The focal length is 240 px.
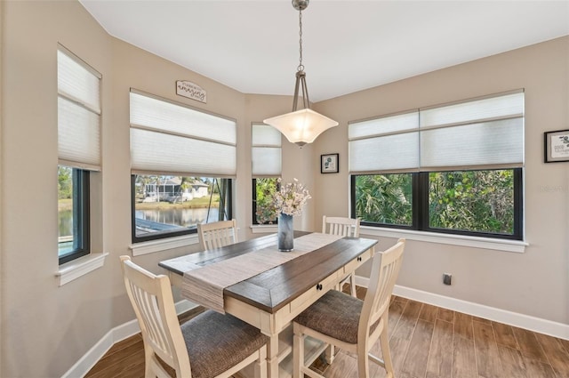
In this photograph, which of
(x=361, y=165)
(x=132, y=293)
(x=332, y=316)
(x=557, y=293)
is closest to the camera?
(x=132, y=293)

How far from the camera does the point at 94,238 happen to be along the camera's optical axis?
1962 mm

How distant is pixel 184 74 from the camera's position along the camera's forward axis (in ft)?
8.60

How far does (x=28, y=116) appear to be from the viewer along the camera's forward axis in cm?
133

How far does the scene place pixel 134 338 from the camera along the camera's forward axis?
7.06 feet

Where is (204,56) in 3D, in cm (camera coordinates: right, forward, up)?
(-82, 241, 136)

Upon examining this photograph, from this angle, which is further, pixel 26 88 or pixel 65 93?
pixel 65 93

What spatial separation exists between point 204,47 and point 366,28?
1478 millimetres

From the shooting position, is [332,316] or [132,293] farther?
[332,316]

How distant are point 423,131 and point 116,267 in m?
3.46

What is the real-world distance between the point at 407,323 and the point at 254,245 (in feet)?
5.68

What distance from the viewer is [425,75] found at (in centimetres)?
275

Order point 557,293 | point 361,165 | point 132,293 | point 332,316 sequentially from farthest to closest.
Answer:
point 361,165 → point 557,293 → point 332,316 → point 132,293

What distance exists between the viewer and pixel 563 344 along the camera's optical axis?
2.01 metres

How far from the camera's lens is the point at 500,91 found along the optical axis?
92.5 inches

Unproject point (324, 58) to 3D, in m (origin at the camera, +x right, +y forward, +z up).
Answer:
(0.42, 2.45, 1.36)

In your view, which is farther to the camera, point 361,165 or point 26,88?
point 361,165

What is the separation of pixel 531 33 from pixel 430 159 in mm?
1299

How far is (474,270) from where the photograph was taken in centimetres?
247

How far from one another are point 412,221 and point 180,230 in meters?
2.78

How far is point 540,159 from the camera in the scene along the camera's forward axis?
7.13 feet

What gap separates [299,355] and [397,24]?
8.44ft

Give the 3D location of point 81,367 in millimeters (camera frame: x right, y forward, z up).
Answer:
(-1465, 1699, -1289)
